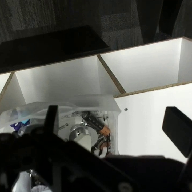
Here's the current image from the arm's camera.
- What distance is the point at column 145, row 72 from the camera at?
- approx. 75.2 cm
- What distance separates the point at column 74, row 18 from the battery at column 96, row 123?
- approx. 93.0 cm
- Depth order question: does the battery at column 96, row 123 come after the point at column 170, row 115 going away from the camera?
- yes
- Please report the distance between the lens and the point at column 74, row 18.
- approx. 107.8 cm
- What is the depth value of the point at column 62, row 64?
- approx. 67.3 cm
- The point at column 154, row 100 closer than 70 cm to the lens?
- yes
